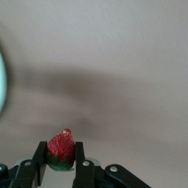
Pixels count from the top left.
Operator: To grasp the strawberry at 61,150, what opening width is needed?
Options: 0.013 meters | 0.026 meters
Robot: 0.026 meters
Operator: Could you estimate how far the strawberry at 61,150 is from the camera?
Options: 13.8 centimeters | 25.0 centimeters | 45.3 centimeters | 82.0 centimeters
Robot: 13.8 centimeters
